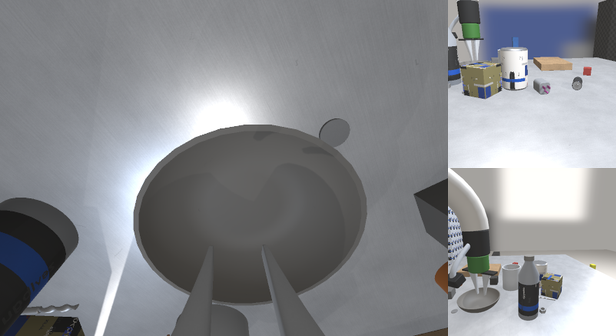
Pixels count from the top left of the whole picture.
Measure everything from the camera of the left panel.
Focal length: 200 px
Query: How far away does the bowl at 250,211 sit from the point where this was shot? (Unit: inches) A rough figure will do.
Result: It's about 6 inches away.
Query: distance from camera to the coin at 334,132? (Unit: inches) A rough figure will do.
Result: Its depth is about 5 inches.
Query: How far are pixel 207,111 and the bowl at 250,211 from each other? (Unit: inches) A rough figure will do.
Result: I'd say 3 inches.
Query: How far away from the viewer does pixel 292,206 sit? (Unit: inches) A rough figure will do.
Result: Maybe 6 inches.
Query: More than 10 inches between the camera and pixel 215,217? Return a boolean.
Result: False
Query: Answer this for the image: pixel 99,181 closer to the camera than pixel 207,111? Return a boolean.
Result: False
